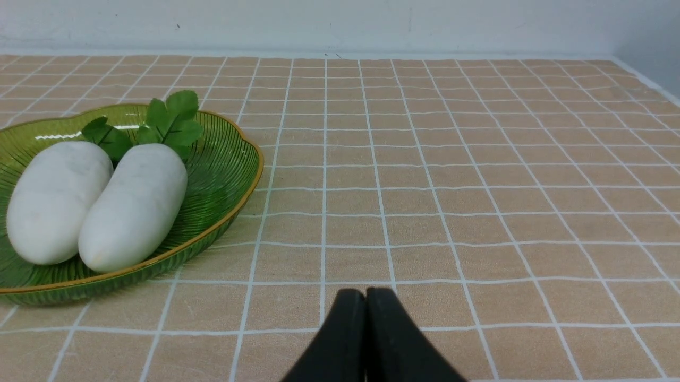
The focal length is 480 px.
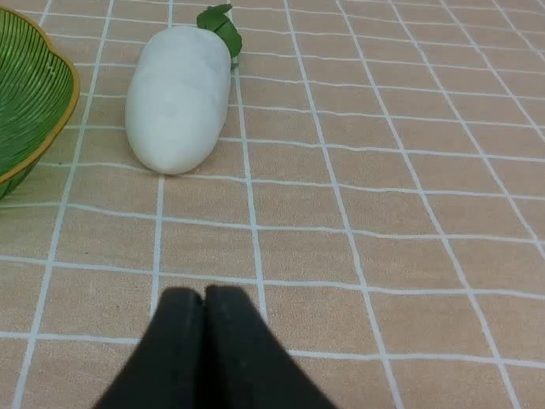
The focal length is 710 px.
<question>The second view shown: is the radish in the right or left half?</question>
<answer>left</answer>
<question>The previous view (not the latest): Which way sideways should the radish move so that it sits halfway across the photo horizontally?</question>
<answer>right</answer>
